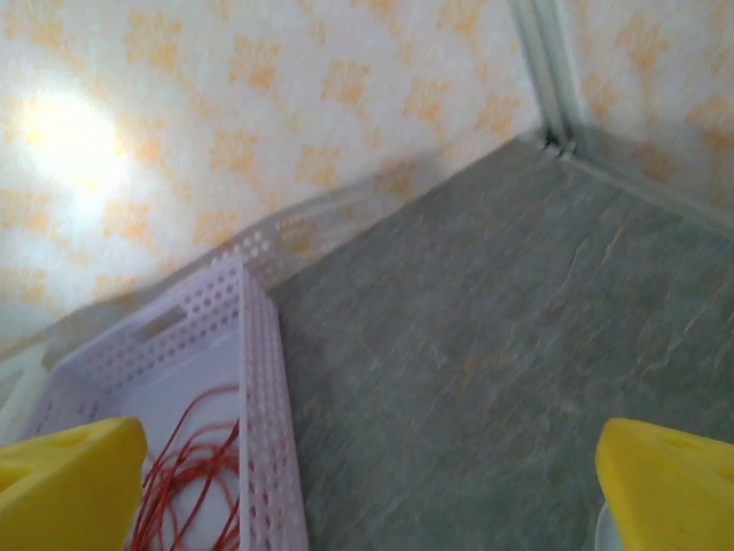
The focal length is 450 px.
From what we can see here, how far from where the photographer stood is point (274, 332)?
0.458m

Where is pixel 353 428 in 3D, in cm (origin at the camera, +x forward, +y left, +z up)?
(34.8, 1.4, -12.2)

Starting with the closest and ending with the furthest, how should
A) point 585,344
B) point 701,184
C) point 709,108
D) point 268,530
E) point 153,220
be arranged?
1. point 268,530
2. point 585,344
3. point 709,108
4. point 701,184
5. point 153,220

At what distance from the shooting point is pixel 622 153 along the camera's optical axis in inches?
18.95

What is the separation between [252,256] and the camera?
552 millimetres

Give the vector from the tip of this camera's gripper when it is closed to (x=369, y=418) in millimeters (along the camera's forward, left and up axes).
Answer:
(254, 2, -79)

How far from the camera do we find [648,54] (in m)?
0.379

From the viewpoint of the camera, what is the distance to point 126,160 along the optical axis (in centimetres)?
46.4

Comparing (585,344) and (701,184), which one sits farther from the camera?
(701,184)

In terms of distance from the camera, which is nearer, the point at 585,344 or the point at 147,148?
the point at 585,344

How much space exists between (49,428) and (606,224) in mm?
558

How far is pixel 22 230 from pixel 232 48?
29.5 cm

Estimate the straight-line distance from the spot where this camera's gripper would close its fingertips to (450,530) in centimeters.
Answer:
21.0

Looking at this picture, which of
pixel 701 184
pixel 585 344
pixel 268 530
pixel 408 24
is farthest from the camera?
pixel 408 24

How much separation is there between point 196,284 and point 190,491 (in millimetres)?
208

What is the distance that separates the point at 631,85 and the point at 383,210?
11.36 inches

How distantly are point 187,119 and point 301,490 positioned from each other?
37.0cm

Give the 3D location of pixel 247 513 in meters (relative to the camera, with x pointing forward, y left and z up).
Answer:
(0.236, 0.066, -0.128)

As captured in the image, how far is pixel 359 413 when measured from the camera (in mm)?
355

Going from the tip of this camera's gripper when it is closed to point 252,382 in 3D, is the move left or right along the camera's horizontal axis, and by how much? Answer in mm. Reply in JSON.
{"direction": "left", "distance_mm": 89}

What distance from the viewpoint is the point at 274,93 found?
0.466 m

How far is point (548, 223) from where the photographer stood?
1.354 feet

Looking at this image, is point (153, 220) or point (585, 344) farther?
point (153, 220)

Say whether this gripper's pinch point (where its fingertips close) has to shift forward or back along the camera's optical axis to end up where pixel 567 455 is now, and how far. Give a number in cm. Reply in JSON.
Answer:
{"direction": "forward", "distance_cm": 16.9}

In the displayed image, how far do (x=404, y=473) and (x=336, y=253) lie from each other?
11.95 inches

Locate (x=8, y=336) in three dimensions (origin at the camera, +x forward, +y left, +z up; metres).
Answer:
(0.529, 0.433, -0.078)

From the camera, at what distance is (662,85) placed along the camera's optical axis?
15.09 inches
